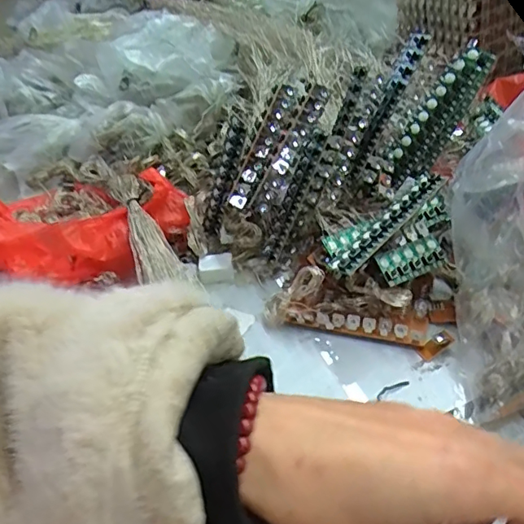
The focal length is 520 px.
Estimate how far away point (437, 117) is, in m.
0.341
